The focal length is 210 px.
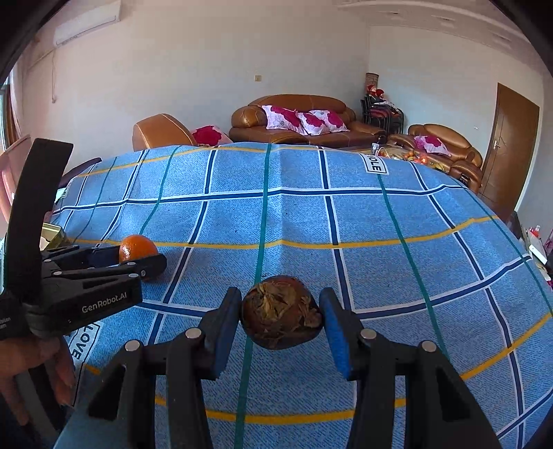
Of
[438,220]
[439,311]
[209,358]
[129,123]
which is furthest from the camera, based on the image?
[129,123]

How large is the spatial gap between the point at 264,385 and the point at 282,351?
28 millimetres

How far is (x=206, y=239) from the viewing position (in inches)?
8.75

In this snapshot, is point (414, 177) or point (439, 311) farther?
point (414, 177)

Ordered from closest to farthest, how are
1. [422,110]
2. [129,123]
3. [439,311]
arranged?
[439,311] → [129,123] → [422,110]

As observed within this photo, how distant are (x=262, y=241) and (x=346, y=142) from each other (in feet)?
8.248

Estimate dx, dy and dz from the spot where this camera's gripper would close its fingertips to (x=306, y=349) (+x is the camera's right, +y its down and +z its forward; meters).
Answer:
(0.018, 0.041, 0.003)

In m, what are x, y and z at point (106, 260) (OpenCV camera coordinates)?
(-0.166, 0.022, 0.153)

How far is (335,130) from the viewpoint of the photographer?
2.369m

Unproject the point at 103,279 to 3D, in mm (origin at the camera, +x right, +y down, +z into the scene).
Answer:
(-105, 25, 93)

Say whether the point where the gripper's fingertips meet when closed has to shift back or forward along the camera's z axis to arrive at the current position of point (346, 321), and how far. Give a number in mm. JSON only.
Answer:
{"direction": "back", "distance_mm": 48}

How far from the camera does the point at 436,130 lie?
92.23 inches

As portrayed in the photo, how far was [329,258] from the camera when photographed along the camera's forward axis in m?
0.199

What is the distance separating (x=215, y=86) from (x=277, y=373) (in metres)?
2.729

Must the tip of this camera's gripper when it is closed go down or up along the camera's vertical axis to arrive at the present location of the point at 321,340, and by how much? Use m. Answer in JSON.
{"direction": "down", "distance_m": 0.037}

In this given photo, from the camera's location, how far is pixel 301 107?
241.7 cm

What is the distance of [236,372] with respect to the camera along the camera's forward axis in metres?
0.119

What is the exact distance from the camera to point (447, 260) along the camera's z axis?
0.172 meters

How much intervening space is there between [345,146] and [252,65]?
159.1cm

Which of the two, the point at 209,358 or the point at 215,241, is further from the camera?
the point at 215,241

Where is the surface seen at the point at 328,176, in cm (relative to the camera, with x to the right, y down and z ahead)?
(6.4, -7.9, 26.3)

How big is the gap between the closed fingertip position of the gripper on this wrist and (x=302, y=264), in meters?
0.068

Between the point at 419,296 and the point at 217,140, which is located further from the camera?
the point at 217,140

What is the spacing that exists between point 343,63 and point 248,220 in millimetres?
3978

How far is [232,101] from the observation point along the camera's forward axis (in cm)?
218.5

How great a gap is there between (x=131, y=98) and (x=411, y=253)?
8.526 ft

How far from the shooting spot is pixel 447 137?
222.6 cm
